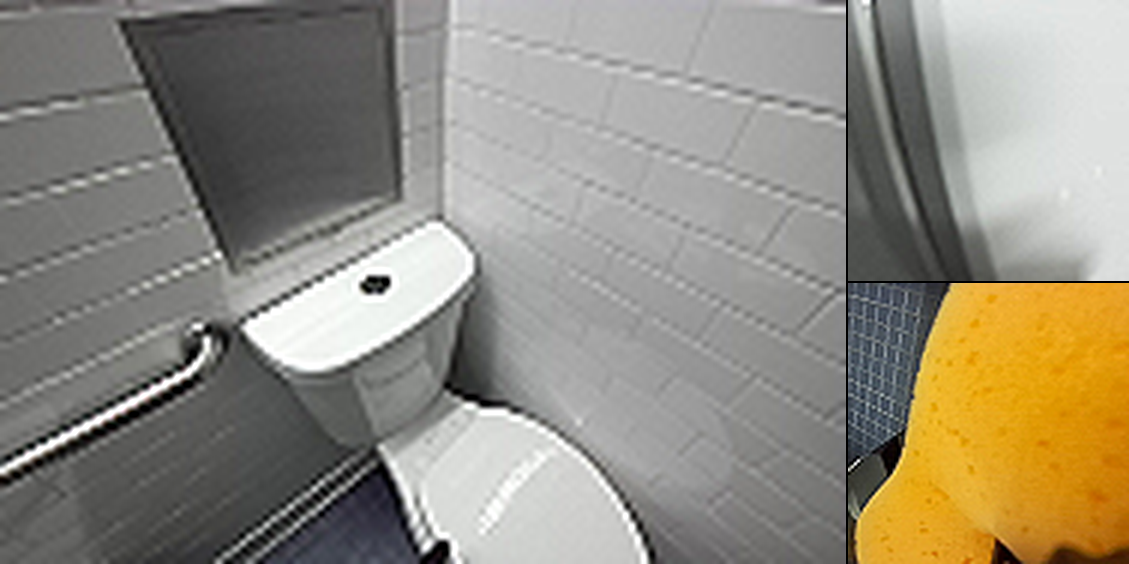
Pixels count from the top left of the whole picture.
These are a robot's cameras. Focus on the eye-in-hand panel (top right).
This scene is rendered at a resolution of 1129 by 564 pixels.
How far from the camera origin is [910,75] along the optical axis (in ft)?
0.326

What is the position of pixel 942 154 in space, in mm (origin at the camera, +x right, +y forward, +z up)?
(-12, 104, -4)

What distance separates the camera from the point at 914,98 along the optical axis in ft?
0.332

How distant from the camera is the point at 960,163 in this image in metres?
0.106

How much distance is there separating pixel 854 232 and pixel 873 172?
0.034m

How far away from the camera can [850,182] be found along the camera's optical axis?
5.15 inches

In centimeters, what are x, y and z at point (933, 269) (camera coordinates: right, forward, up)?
(-1.7, 12.9, -4.0)

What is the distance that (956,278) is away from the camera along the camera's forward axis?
126mm

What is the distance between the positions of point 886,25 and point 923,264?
7.4cm

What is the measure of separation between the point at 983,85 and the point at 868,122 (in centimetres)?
3.3

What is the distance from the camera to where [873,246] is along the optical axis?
14.5cm

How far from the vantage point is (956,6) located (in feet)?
0.317

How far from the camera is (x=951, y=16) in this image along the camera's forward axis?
0.096 m

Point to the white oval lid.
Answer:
[1103, 89]

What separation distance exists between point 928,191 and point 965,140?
19 millimetres
